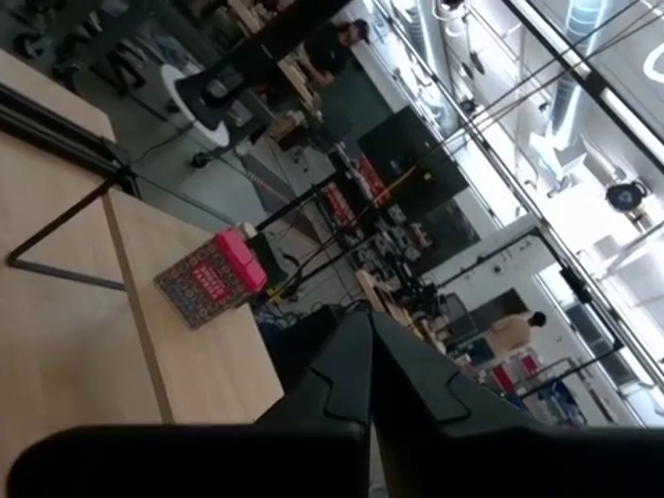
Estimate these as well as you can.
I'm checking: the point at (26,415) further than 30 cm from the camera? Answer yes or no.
yes
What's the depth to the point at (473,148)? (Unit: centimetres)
Maybe 459.5 cm.
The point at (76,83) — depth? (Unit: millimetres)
2420 mm.
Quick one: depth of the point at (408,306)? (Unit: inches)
109.0 in.
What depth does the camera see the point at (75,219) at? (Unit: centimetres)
Looks like 60.3 cm.
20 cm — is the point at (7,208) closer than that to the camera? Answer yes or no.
no
